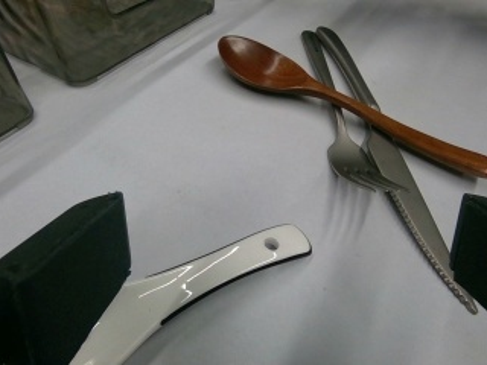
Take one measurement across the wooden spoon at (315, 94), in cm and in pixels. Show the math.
Physical size: about 17.7 cm
Opposite edges: (218, 46), (482, 177)
Size in the image = sqrt((482 - 218)^2 + (177 - 46)^2) = 295 px
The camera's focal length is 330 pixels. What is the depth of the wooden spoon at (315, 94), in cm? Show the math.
Depth = focal length * physical size / size in the image = 330 * 17.7 / 295 = 19.8 cm
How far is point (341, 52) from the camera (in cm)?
25.0
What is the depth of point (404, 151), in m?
0.195
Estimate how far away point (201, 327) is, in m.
0.124
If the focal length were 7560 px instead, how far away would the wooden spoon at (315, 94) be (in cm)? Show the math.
Depth = focal length * physical size / size in the image = 7560 * 17.7 / 295 = 453.6 cm
